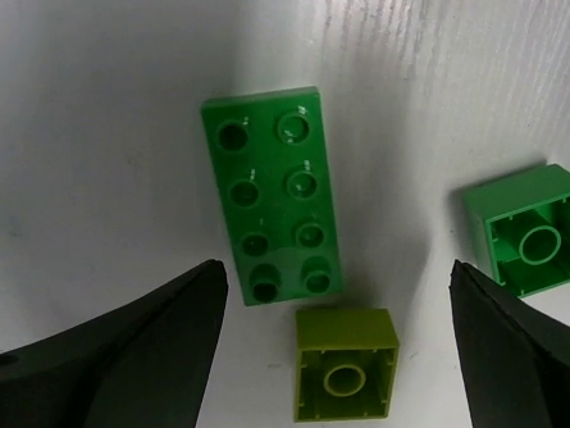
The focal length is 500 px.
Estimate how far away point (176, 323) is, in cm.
10.8
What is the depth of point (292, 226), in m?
0.148
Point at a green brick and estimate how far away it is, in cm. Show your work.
Location: (529, 218)
Edge pixels: (521, 174), (547, 289)
Span in pixels = sqrt((547 - 521)^2 + (289 - 174)^2) = 118 px
Real span ≈ 3.6 cm
Distance = focal length * real span / span in pixels = 500 * 3.6 / 118 = 15.3 cm
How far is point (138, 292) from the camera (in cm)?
15.9
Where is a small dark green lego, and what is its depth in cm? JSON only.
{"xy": [264, 139], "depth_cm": 13.5}
